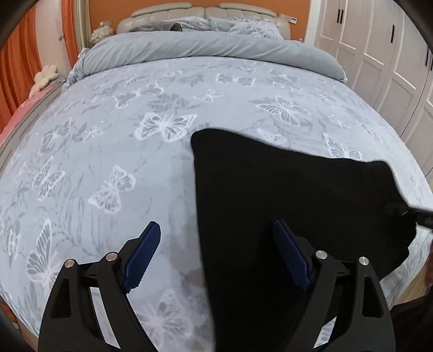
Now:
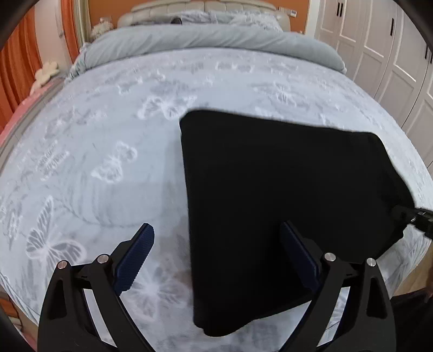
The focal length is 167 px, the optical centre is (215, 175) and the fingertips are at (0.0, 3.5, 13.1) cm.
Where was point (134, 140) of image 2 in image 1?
[131, 166]
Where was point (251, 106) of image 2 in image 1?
[253, 127]
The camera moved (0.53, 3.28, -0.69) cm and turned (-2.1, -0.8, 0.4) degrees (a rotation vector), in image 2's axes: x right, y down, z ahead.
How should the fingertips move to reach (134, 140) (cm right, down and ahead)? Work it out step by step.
Same point in image 1: (131, 166)
Lens distortion: too large to triangulate
Estimated depth ≈ 23.6 cm
Right of the camera ≈ -12.8 cm
Down from the camera ≈ -5.5 cm
Offset = (right, down, depth) − fingertips = (-12.8, -5.5, 23.6) − (0.0, 3.5, 13.1) = (-12.8, -9.0, 10.5) cm
Between the fingers? no
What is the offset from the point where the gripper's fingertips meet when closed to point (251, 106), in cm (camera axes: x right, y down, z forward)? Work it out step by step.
Same point in image 1: (253, 127)
Lens distortion: too large to triangulate
Estimated depth ≈ 29.6 cm
Right of the camera ≈ 6.9 cm
Down from the camera ≈ -13.3 cm
Offset = (right, down, depth) − fingertips = (6.9, -13.3, 29.6) − (0.0, 3.5, 13.1) = (6.9, -16.8, 16.5) cm
Between the fingers? no
